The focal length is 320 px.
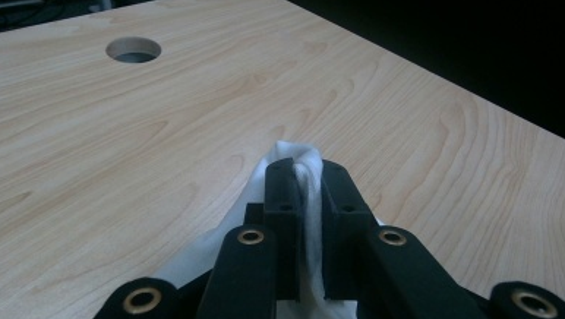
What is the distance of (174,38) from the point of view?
1.077 ft

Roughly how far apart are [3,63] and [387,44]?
44.3cm

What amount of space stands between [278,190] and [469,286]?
0.563ft

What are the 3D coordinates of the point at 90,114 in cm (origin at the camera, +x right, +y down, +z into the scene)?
(-14.3, -3.3, 23.1)

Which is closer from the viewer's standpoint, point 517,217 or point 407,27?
point 517,217

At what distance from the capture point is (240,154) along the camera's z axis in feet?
0.763

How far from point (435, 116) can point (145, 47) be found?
302 mm

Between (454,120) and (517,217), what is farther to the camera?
(454,120)

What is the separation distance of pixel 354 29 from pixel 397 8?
6.4 cm

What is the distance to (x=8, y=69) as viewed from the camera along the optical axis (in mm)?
247

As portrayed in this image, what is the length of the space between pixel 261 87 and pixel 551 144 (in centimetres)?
29.6

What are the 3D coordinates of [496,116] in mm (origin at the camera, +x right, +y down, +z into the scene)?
(228, -46, 343)

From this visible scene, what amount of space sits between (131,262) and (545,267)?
26.1cm

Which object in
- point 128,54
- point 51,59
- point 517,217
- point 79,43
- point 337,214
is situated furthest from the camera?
point 128,54

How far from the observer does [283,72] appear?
321 millimetres

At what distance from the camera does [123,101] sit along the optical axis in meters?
0.248

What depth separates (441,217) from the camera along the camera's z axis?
229 mm

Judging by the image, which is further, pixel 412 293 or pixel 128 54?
pixel 128 54

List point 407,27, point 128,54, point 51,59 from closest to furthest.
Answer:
point 51,59 → point 128,54 → point 407,27

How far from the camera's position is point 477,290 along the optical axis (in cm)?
19.4

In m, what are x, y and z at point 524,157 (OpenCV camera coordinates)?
(0.225, -0.002, 0.301)

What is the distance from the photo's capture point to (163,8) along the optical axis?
371mm

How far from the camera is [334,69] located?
1.132ft
